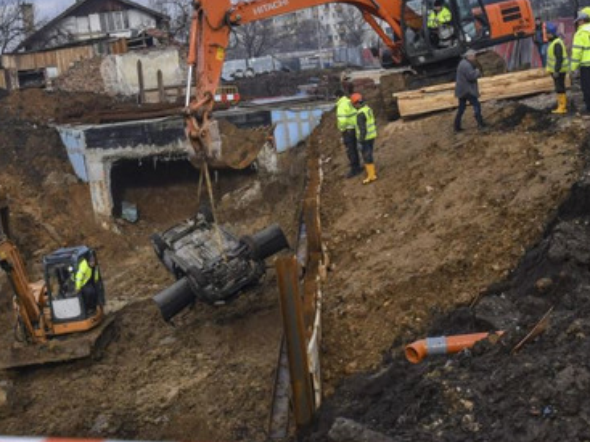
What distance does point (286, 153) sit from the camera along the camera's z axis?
22327 mm

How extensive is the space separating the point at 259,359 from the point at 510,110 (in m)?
7.73

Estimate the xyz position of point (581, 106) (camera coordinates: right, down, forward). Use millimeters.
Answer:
(5173, -2078, 15493)

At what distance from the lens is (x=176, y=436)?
363 inches

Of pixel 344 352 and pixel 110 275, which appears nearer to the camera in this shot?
pixel 344 352

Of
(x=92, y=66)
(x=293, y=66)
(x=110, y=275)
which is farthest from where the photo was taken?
(x=293, y=66)

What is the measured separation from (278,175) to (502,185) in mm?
11321

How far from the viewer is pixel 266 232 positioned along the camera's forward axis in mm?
12537

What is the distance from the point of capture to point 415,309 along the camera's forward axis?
29.6ft

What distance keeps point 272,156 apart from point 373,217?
31.1 feet

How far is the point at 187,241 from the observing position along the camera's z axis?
39.1ft

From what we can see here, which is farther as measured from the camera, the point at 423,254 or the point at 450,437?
the point at 423,254

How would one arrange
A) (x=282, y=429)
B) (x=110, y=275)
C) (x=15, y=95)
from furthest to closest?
1. (x=15, y=95)
2. (x=110, y=275)
3. (x=282, y=429)

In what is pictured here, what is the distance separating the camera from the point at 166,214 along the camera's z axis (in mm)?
23353

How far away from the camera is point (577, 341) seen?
250 inches

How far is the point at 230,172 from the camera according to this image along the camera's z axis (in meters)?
22.7

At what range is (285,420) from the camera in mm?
7753

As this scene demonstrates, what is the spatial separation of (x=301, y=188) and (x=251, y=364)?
10226 millimetres

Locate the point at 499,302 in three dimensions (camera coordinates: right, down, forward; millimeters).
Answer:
(1892, 753, 8043)

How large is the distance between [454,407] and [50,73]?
33701mm

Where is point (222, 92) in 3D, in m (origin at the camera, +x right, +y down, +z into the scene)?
(-2.14, -3.81, 24.94)

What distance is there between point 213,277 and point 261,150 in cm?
1134

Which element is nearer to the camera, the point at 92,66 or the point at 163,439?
the point at 163,439
